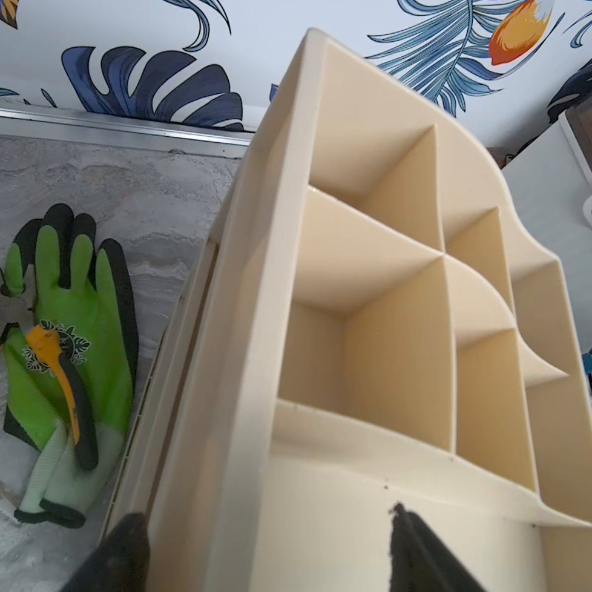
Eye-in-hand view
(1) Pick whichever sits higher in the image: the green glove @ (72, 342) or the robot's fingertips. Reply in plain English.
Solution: The green glove @ (72, 342) is higher in the image.
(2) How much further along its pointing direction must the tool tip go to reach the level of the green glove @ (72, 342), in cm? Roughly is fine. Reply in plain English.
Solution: Something like 21 centimeters.
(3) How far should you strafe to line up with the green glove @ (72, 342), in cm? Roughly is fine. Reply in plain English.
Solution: Should be 16 centimeters to the left.
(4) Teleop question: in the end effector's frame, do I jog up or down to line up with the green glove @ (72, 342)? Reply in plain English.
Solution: Move down.
